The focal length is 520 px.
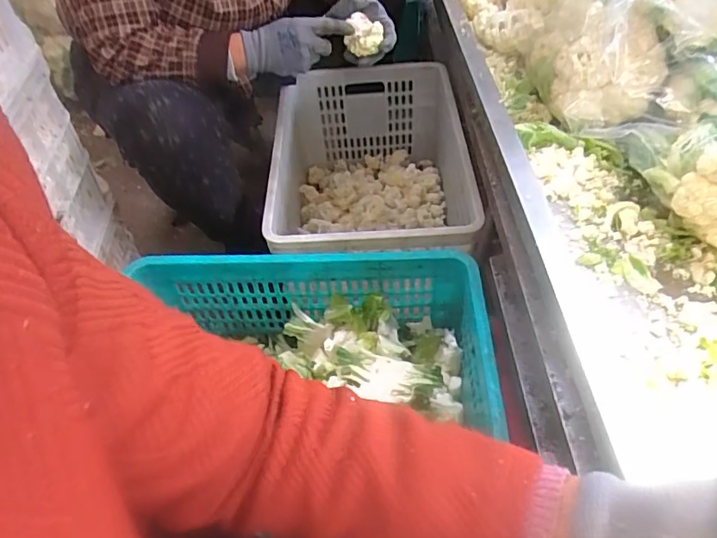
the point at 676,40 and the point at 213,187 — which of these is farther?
the point at 213,187

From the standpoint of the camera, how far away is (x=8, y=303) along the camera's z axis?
0.458 ft

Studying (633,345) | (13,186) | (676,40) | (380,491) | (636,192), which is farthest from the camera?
(636,192)

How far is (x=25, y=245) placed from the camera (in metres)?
0.14

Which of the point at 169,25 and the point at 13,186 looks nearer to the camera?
the point at 13,186

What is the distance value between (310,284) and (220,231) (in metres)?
0.23

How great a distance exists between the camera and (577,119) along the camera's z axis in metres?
0.70

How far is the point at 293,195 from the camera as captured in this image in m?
1.13

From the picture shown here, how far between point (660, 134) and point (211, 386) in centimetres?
57.5

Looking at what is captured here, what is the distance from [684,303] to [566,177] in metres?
0.21

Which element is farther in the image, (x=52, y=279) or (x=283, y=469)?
(x=283, y=469)

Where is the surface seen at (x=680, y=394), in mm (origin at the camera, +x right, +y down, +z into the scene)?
(298, 116, 483)

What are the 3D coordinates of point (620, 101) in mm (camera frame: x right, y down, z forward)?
(343, -219, 681)

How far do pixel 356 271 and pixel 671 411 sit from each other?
43.4cm

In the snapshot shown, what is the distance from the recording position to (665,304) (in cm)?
56.1

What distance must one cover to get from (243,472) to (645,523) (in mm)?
201

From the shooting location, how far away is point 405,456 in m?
0.28

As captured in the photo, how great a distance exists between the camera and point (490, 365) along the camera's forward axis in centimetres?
65.2

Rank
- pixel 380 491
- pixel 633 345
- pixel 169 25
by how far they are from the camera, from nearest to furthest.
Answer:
pixel 380 491
pixel 633 345
pixel 169 25

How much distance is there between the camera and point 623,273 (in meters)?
0.58

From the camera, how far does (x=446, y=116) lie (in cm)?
113.0

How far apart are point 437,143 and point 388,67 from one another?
0.673 feet

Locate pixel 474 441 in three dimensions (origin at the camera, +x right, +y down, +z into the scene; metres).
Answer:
(0.063, 0.094, 0.284)
